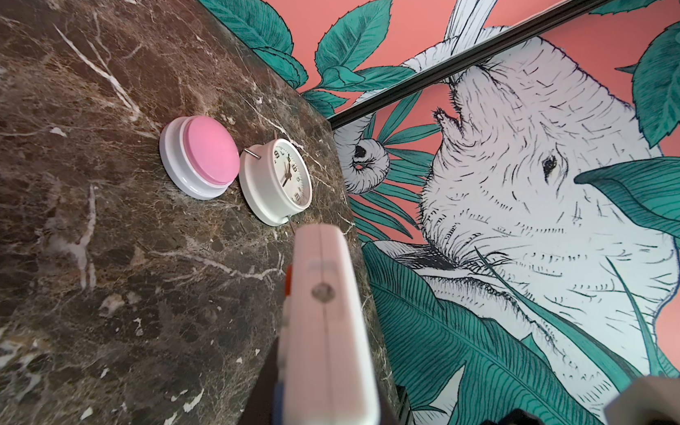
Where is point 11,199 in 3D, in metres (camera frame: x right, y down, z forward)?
(-0.198, -0.007, 0.147)

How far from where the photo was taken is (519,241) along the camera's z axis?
69.5 cm

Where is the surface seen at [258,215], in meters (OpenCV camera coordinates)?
(-0.110, 0.003, 0.358)

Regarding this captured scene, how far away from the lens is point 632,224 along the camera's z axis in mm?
624

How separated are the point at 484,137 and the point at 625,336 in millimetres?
469

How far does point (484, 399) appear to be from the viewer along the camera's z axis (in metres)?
0.703

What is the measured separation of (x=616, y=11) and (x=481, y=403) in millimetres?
890

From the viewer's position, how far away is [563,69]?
0.684m

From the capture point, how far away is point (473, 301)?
72.2 centimetres

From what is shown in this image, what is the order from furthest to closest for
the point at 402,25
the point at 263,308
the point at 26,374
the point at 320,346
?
the point at 402,25 > the point at 263,308 > the point at 26,374 > the point at 320,346

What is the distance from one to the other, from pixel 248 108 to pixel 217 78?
0.208 ft

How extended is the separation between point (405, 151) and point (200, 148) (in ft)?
2.126

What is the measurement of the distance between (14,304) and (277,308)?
0.250m

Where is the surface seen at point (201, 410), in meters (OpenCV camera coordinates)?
(-0.117, 0.155, 0.232)

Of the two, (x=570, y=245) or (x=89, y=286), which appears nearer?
(x=89, y=286)

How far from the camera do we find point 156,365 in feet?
0.677

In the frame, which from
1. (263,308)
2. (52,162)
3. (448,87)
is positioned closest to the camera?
(52,162)

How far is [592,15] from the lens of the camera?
2.194 ft

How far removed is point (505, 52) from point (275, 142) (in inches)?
27.72

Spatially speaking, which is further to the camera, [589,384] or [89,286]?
[589,384]

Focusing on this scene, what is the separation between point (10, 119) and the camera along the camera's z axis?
15.3cm

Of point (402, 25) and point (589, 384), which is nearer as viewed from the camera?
point (402, 25)

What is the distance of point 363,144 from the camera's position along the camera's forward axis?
2.802ft
